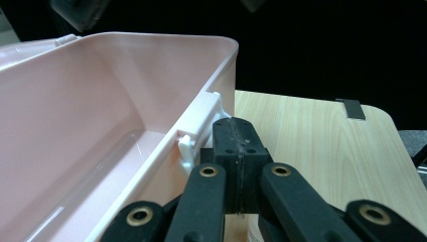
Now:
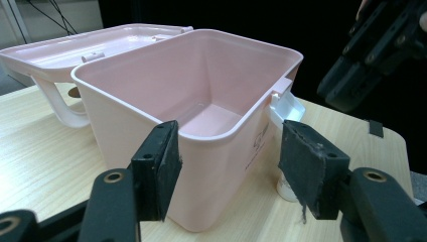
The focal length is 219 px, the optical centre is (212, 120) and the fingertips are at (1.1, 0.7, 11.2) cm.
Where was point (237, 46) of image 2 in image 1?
[149, 49]
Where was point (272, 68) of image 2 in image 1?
[203, 67]
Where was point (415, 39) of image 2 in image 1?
out of view
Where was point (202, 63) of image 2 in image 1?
[113, 81]
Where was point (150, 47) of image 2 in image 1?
out of view
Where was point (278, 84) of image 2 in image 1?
[188, 114]
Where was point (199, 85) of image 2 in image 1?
[122, 110]
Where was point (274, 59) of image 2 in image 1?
[203, 55]
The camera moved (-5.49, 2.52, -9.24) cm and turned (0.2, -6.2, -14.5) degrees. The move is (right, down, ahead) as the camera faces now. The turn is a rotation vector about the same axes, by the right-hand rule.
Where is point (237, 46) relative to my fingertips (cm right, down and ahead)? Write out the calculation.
Match in image 1: (149, 49)
Lens distortion: small
With the camera's turn undone = (149, 49) rotated by (-0.2, 6.2, 14.5) degrees = (193, 41)
Disparity in x = 193 − 237 = -44 px
Pixels from centre = 193 − 212 = -19 px
Depth = (focal length × move right − pixels from centre × move ahead) ÷ disparity = (219 × (-5.49) − (-19) × (-9.24)) ÷ (-44) = (-1202.31 − 175.56) ÷ (-44) = -1377.87 ÷ (-44) = 31.3 cm
Right of the camera = (x − centre x) × depth ÷ focal length = (237 − 212) × 31.3 ÷ 219 = 3.6 cm
Down from the camera = (y − centre y) × depth ÷ focal length = (46 − 120) × 31.3 ÷ 219 = -10.6 cm
From the fingertips = (right, down, depth) − fingertips = (3.6, -10.6, 31.3) − (1.1, 0.7, 11.2) = (2.5, -11.3, 20.1) cm
Between the fingers? no
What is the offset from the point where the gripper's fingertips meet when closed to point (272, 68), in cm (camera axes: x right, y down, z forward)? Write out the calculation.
Match in image 1: (203, 67)
Lens distortion: small
With the camera's turn undone = (203, 67) rotated by (-0.2, 6.2, 14.5) degrees = (240, 70)
Disparity in x = 240 − 272 = -32 px
Pixels from centre = 240 − 212 = 28 px
Depth = (focal length × move right − pixels from centre × move ahead) ÷ disparity = (219 × (-5.49) − 28 × (-9.24)) ÷ (-32) = (-1202.31 − (-258.72)) ÷ (-32) = -943.59 ÷ (-32) = 29.5 cm
Right of the camera = (x − centre x) × depth ÷ focal length = (272 − 212) × 29.5 ÷ 219 = 8.1 cm
Down from the camera = (y − centre y) × depth ÷ focal length = (68 − 120) × 29.5 ÷ 219 = -7.0 cm
From the fingertips = (right, down, depth) − fingertips = (8.1, -7.0, 29.5) − (1.1, 0.7, 11.2) = (7.0, -7.7, 18.3) cm
Between the fingers? no
